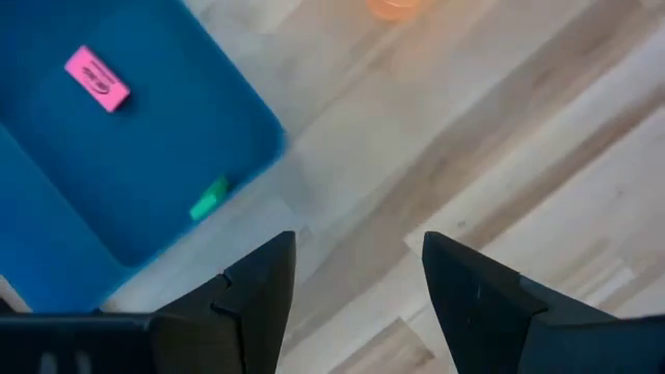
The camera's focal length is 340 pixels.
Is the pink eraser at pixel <97, 79> nearer the camera than point <281, 260> is?
(A) Yes
(B) No

B

Find the real distance, not the image one, between the green eraser at pixel <209, 197> and the pink eraser at pixel <97, 79>.
(A) 5 centimeters
(B) 13 centimeters
(C) 8 centimeters
(D) 21 centimeters

B

I need the actual distance from point <50, 344> to point <281, 260>, not the on-screen one.
(A) 2 centimeters
(B) 1 centimeter
(C) 5 centimeters

C

depth from camera for the green eraser at pixel <209, 197>
(A) 40 centimeters
(B) 21 centimeters

B

distance point <379, 46> and point <441, 86>
(A) 4 centimeters
(B) 8 centimeters
(C) 3 centimeters
(D) 5 centimeters

D

